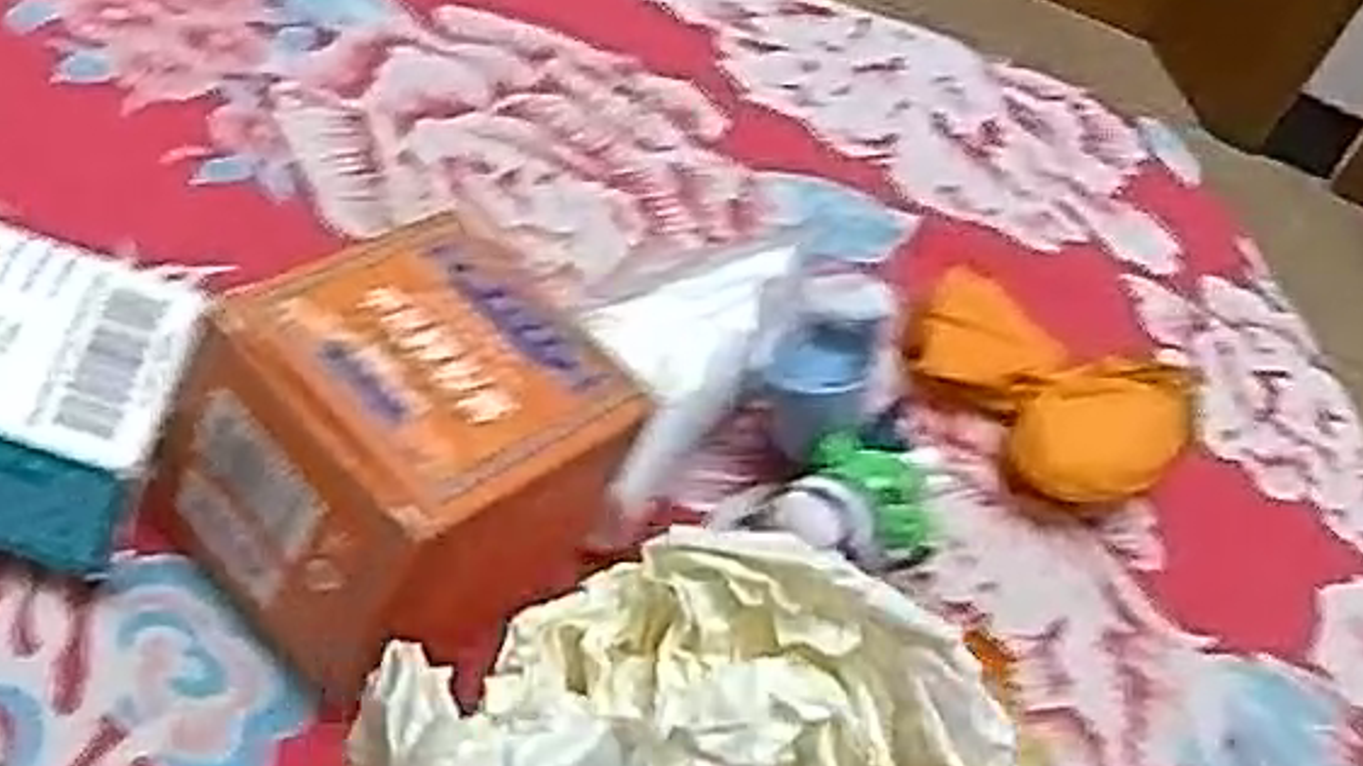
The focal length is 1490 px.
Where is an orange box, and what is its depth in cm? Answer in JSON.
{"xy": [394, 437], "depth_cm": 18.3}
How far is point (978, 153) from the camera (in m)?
0.405
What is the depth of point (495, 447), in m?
0.188
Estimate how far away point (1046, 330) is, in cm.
34.9
